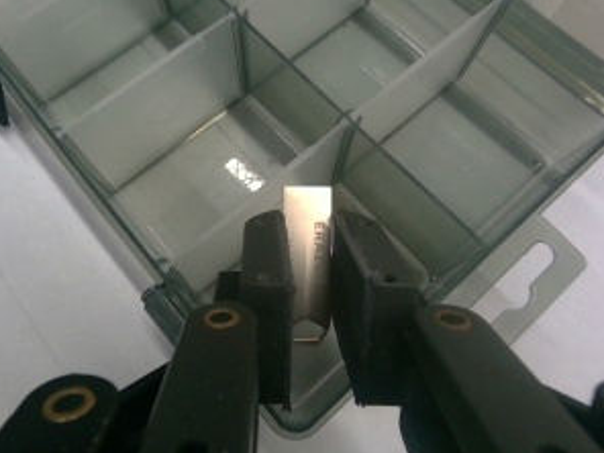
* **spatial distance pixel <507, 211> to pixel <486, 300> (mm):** 33
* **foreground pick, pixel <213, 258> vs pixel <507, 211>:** pixel <213, 258>
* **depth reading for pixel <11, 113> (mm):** 161
